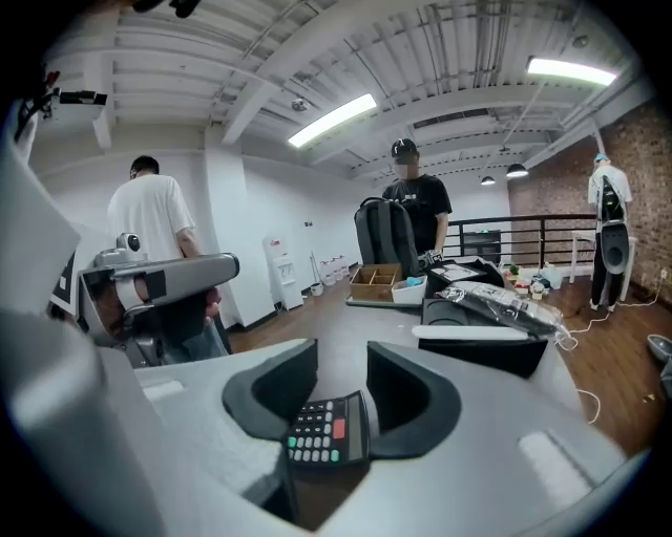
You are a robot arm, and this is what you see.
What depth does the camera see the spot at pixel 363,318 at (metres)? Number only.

0.55

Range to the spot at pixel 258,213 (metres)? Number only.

2.25

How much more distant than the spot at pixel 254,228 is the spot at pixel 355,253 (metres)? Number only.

2.14

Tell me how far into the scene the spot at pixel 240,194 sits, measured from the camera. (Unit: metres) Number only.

1.80

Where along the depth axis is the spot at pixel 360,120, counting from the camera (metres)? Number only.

2.10

